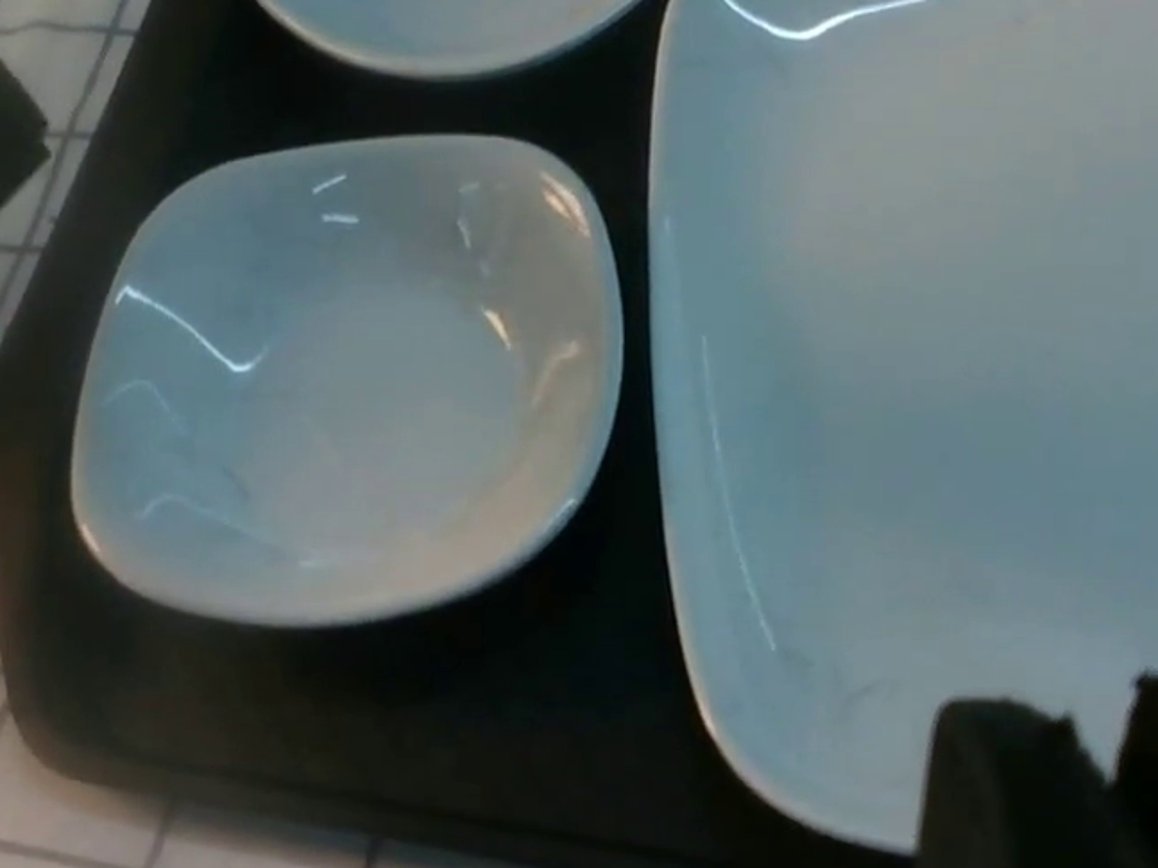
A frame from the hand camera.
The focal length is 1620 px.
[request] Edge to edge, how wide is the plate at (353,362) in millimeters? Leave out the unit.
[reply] 127
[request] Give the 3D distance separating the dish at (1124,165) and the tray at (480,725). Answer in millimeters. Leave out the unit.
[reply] 200
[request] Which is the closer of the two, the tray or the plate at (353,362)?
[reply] tray
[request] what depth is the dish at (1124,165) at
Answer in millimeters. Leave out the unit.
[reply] 385
